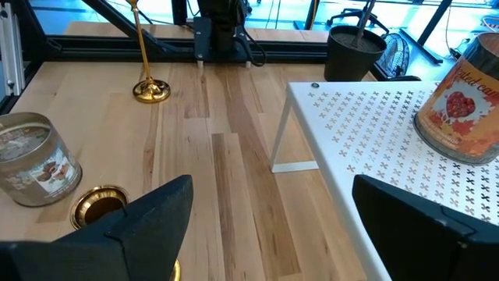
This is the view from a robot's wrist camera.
Question: When packing items in order from the camera's right side to its left side, would the gripper be packed before the candle jar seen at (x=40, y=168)?
Answer: Yes.

Question: To separate the candle jar from the gripper, is it good advice to move the candle jar toward the camera image's left?
Answer: Yes.

